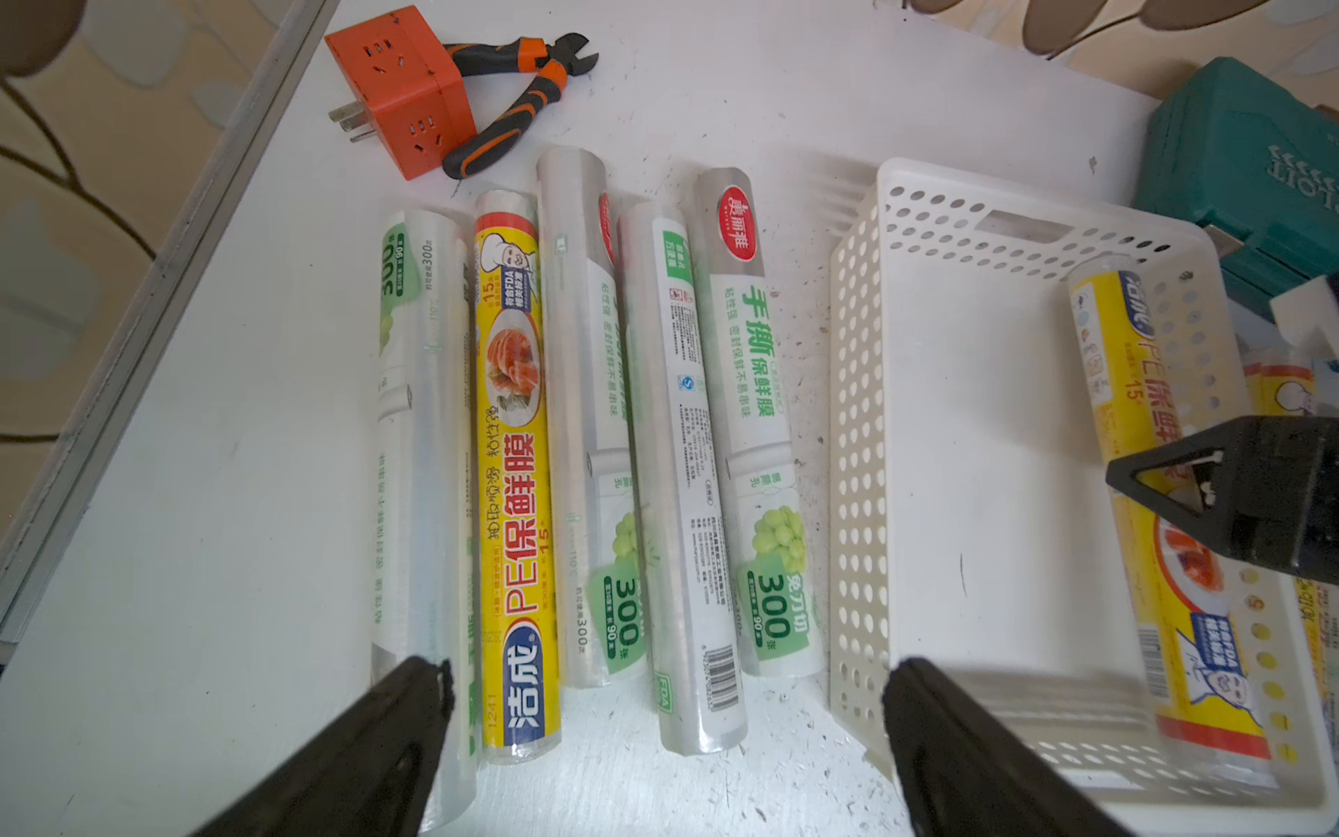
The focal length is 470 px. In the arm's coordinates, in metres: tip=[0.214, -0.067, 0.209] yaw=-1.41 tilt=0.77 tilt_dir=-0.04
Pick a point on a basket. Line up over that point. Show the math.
Basket: at (973, 562)
Spot straight below the gripper: (613, 607)
Gap right in the picture ~ 0.255 m
Gap up in the picture ~ 0.018 m
Picture right, in the arm's axes = (cos(yaw), sin(yaw)) = (cos(-1.41), sin(-1.41)) = (0.160, -0.987)
Picture up, in the arm's axes = (-sin(yaw), cos(yaw)) = (0.987, 0.160)
Move = gap right * picture right + gap up * picture up = 0.255 * (0.160, -0.987) + 0.018 * (0.987, 0.160) = (0.059, -0.249) m
New position = tip + move = (0.214, -0.067) + (0.059, -0.249) = (0.273, -0.316) m
Length of the move = sqrt(0.059**2 + (-0.249)**2) = 0.256 m
Already lined up (within 0.02 m)? 0.256 >= 0.02, so no
